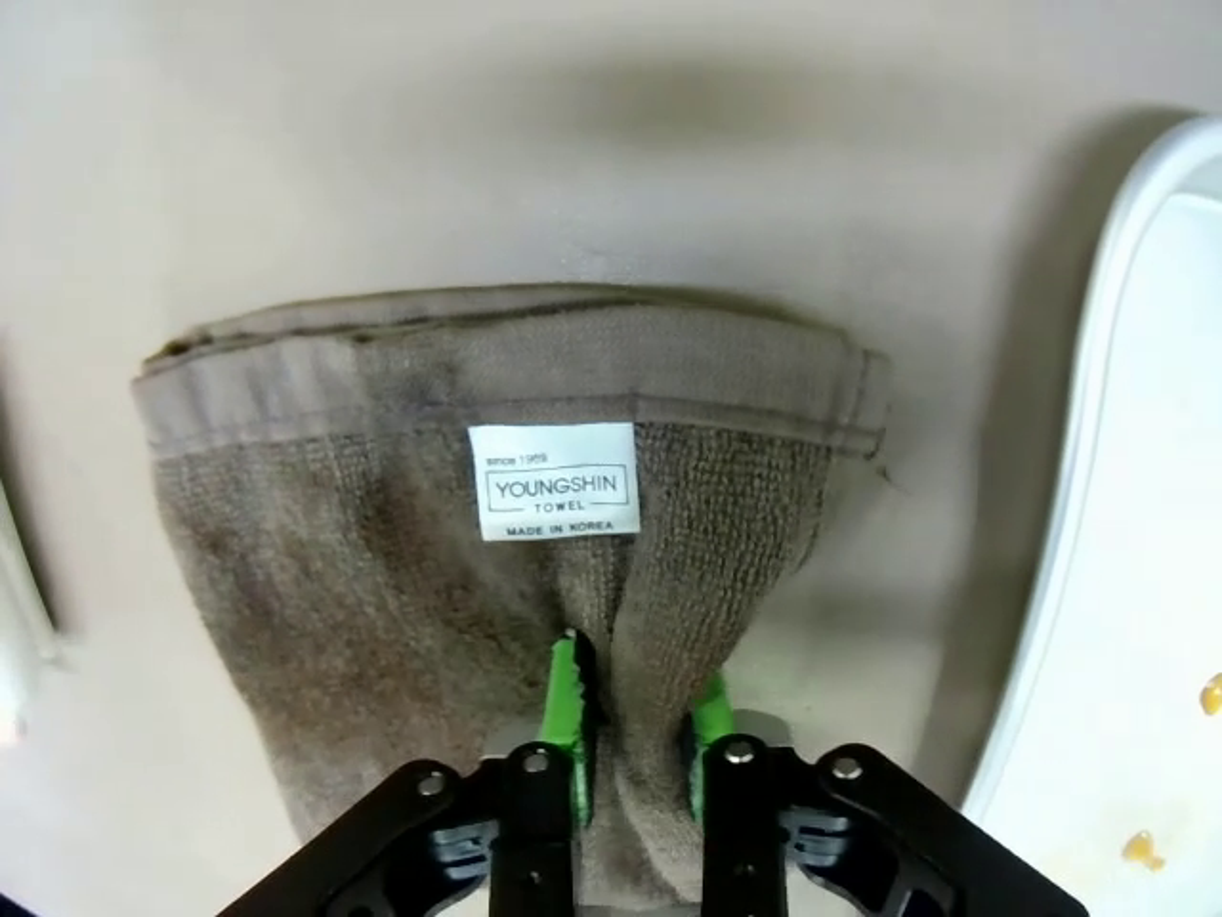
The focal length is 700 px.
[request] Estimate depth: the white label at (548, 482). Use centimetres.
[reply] 12.8 centimetres from the camera.
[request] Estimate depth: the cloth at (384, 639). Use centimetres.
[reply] 14.8 centimetres from the camera.
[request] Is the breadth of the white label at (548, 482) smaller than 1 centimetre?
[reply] No.
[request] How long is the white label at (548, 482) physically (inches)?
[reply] Somewhere around 1.2 inches.
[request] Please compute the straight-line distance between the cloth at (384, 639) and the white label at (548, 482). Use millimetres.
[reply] I'd say 56 millimetres.
